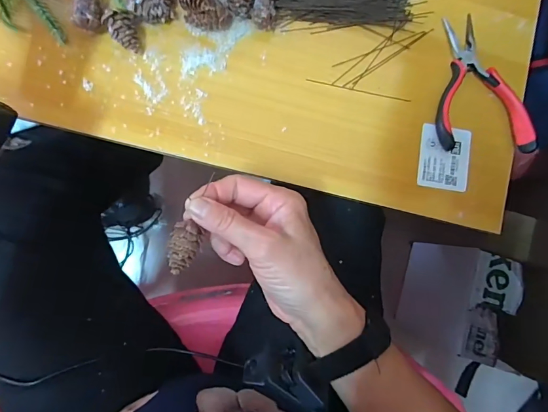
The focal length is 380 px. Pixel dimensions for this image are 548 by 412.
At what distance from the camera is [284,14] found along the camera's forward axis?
341 millimetres

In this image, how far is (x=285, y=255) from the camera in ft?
0.802

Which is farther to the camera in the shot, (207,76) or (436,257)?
(436,257)

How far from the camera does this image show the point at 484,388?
868 millimetres

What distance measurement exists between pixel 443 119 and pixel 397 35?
91mm

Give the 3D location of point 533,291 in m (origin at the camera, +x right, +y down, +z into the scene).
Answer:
(0.498, 0.163, 0.731)

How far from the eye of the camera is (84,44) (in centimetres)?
32.3

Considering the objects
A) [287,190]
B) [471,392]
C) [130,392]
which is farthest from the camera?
[471,392]

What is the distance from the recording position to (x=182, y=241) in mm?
256

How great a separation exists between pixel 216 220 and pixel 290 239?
0.051 metres

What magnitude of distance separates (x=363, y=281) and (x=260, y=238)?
0.182 metres

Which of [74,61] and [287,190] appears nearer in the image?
[287,190]

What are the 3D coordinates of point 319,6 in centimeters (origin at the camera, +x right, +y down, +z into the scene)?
(4.2, -18.2, 34.1)

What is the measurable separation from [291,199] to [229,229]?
0.051m

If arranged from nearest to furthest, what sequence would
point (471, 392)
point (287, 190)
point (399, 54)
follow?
point (287, 190), point (399, 54), point (471, 392)

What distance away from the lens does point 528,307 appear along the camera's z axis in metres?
0.741

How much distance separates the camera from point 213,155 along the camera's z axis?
1.089 feet

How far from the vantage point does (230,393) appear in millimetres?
359

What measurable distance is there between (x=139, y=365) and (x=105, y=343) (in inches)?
1.80

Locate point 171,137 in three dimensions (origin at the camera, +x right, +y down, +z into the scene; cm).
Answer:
(-8.9, -5.9, 32.8)

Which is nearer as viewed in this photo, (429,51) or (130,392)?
(429,51)

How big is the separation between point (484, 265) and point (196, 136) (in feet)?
1.748

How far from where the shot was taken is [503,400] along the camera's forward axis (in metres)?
0.877
